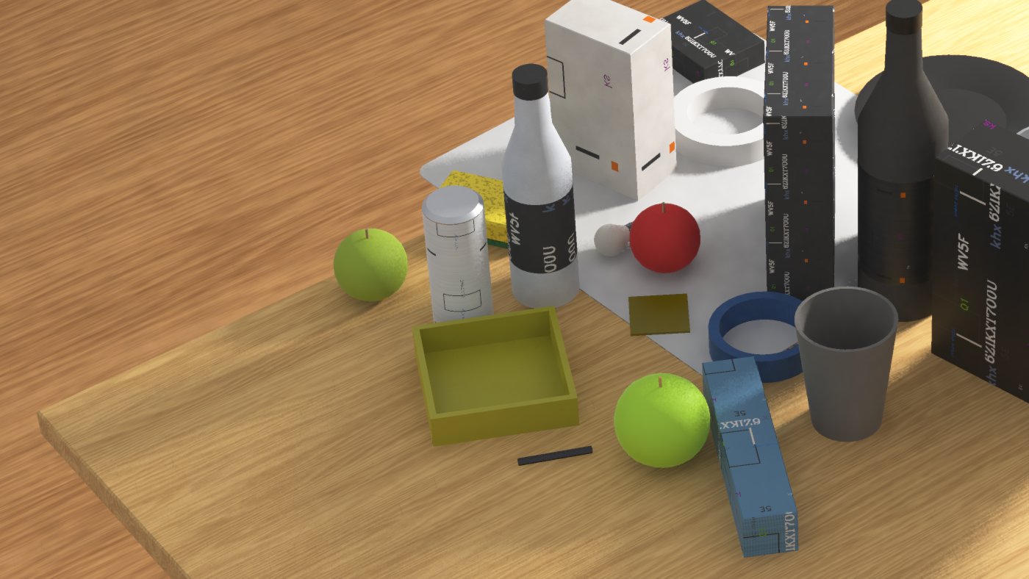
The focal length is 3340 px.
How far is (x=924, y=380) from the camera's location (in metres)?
2.821

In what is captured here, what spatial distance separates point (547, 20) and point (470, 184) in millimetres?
166

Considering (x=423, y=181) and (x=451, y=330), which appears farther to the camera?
(x=423, y=181)

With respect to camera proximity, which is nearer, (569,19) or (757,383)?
(757,383)

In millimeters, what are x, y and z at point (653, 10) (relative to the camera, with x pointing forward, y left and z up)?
(4919, -205, 411)

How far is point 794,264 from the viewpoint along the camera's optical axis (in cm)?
286.8

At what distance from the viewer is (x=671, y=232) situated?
2.917 metres

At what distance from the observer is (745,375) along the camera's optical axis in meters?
2.776

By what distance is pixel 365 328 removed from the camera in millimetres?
2924

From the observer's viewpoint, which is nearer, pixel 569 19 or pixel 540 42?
pixel 569 19

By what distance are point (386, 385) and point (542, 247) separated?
0.180m

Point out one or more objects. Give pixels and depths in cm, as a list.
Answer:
- tray (495, 376): 285.7 cm
- bulb (612, 239): 295.9 cm

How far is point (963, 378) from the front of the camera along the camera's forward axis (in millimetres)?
2819

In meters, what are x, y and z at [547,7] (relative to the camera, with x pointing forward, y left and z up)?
(4.943, -0.050, 0.418)

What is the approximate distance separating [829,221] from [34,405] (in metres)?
1.728

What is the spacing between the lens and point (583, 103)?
3.015 meters

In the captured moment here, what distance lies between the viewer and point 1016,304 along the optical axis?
2737mm

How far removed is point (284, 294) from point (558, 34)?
1.522m
